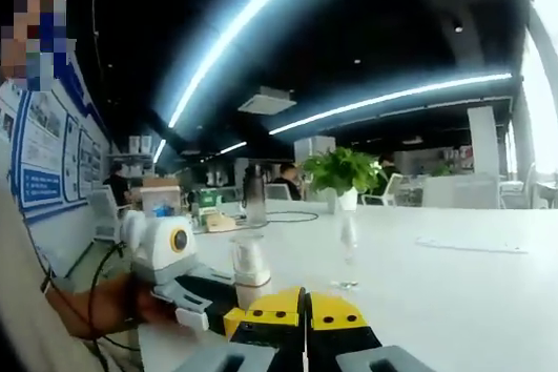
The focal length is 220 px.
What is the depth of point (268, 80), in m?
3.34
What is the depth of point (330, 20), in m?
2.02
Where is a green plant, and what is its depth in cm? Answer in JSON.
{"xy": [339, 170], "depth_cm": 94.6}
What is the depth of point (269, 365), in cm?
4.8
